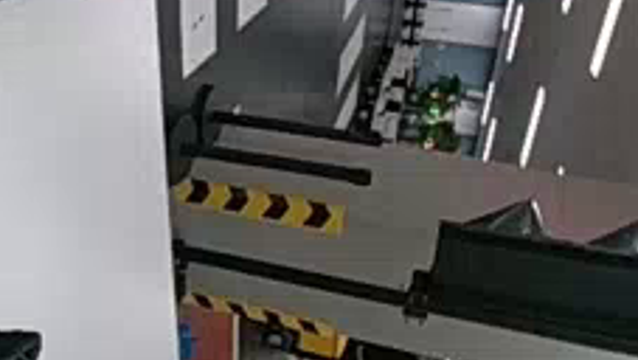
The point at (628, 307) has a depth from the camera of 1.81 metres.
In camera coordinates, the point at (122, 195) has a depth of 0.69 metres.
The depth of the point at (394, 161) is 3.17 metres.
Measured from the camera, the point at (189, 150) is 2.71 metres away.
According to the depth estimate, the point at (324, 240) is 2.79 metres from the camera.
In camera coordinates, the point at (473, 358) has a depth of 2.89 metres.
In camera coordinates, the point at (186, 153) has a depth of 2.71 metres.
